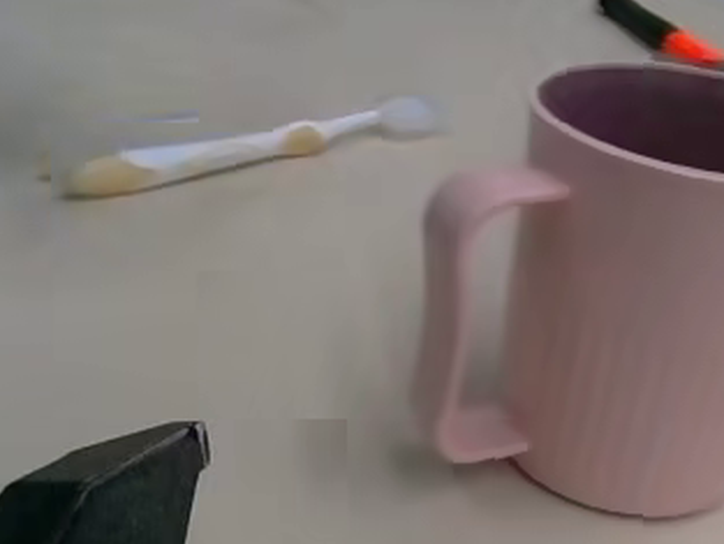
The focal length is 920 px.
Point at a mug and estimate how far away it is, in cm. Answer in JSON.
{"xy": [683, 195], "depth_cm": 18.3}
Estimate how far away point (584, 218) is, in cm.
19.5
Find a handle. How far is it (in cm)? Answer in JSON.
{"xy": [473, 434], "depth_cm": 23.3}
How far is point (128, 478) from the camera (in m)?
0.081
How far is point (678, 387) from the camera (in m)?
0.209
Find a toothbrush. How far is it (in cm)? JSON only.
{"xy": [405, 116], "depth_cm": 44.3}
